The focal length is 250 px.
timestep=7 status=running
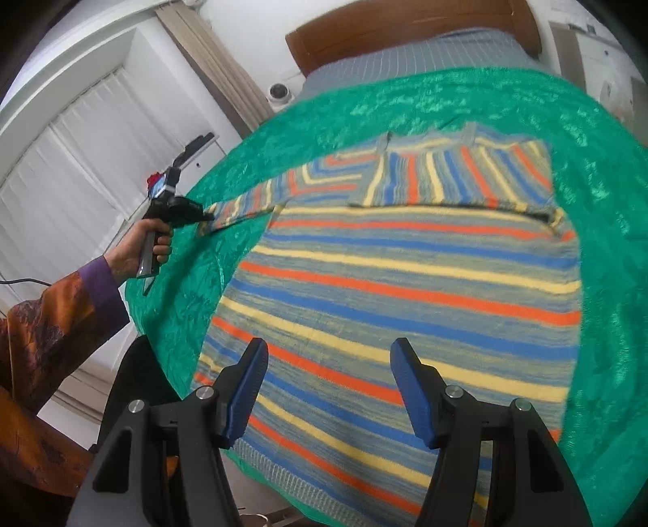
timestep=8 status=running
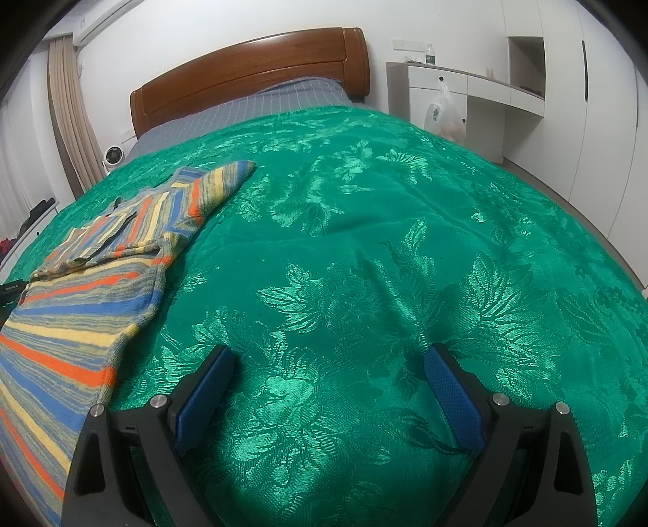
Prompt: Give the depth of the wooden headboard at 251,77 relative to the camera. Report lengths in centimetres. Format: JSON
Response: {"estimate_cm": 119.8}

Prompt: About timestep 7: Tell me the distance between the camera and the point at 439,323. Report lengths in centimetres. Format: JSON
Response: {"estimate_cm": 16.0}

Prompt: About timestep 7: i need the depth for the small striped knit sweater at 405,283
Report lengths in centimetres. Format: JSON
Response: {"estimate_cm": 19.2}

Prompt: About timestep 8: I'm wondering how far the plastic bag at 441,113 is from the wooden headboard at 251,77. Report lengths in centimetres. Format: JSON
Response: {"estimate_cm": 121.8}

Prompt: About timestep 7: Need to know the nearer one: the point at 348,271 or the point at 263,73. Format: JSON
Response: {"estimate": "point at 348,271"}

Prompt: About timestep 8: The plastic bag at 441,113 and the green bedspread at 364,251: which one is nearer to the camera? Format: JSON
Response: {"estimate": "green bedspread"}

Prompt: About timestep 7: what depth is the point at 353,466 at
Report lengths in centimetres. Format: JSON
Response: {"estimate_cm": 13.0}

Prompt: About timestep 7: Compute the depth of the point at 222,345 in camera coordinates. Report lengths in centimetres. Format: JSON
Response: {"estimate_cm": 25.4}

